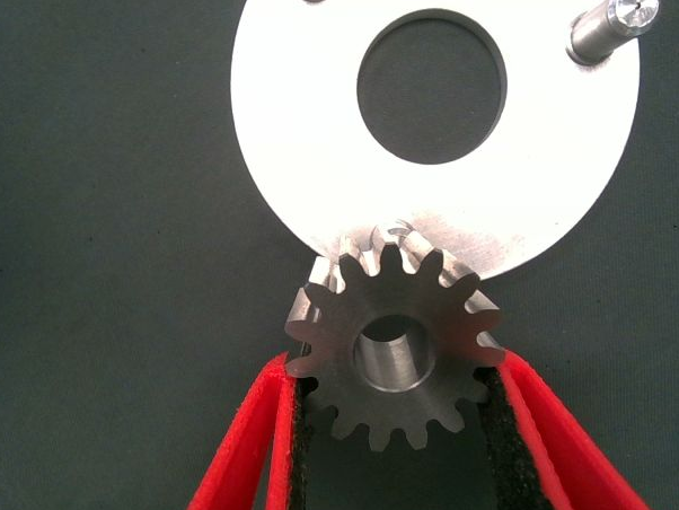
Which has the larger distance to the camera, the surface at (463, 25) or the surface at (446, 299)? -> The surface at (463, 25).
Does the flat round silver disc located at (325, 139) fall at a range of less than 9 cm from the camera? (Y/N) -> N.
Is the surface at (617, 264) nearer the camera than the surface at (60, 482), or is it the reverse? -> The surface at (617, 264).
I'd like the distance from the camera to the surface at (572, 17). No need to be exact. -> 14 cm.
